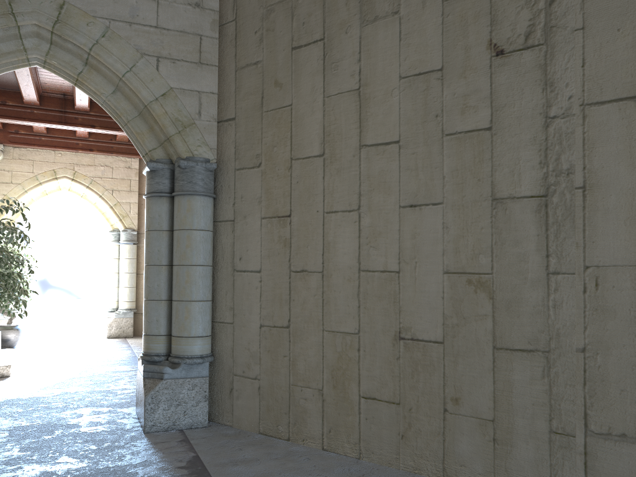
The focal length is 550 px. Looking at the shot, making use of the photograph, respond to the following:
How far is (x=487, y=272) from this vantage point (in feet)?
8.41

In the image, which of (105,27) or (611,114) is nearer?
(611,114)

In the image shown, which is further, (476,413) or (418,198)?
(418,198)

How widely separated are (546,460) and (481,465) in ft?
1.00

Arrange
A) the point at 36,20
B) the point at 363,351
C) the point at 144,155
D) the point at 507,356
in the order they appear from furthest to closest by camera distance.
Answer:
the point at 144,155, the point at 36,20, the point at 363,351, the point at 507,356

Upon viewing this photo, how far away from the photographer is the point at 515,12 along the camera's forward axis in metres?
2.52

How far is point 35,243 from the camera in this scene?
10.1 m

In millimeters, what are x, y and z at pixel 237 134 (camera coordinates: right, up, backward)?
(-534, 861, -3653)

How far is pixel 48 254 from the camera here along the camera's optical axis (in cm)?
1017

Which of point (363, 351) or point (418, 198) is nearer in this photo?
point (418, 198)

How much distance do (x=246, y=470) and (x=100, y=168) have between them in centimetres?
726

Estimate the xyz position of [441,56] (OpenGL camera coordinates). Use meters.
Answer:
(0.62, 1.04, -2.74)

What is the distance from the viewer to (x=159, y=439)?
3.31 m

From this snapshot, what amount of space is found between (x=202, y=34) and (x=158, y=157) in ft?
2.85

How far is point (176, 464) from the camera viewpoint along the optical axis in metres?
2.87

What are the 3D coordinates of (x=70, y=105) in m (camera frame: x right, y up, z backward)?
(-3.23, 2.07, -7.17)

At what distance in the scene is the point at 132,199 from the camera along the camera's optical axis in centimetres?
900

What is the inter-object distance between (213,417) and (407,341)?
1604 mm

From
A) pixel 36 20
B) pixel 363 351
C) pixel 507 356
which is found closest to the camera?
pixel 507 356

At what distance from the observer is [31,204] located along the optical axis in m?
8.56

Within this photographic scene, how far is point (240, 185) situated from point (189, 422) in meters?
1.57

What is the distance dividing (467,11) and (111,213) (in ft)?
24.5

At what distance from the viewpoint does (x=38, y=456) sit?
2.98m
